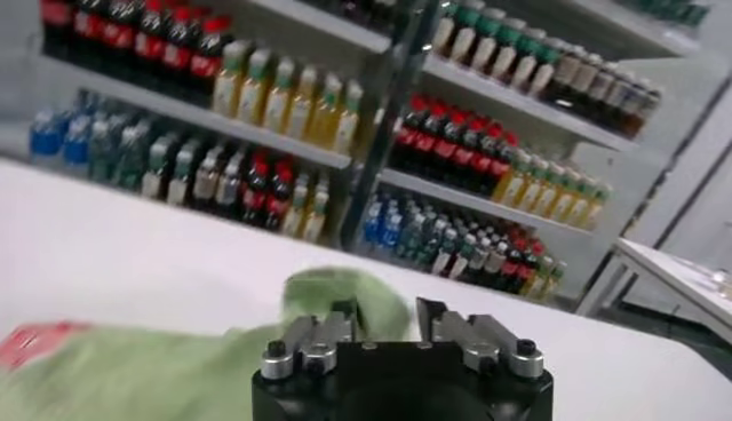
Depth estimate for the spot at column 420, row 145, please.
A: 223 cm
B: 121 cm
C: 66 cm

B

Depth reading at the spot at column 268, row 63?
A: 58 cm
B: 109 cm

B

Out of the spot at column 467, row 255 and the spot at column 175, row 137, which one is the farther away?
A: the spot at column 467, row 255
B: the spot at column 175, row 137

A

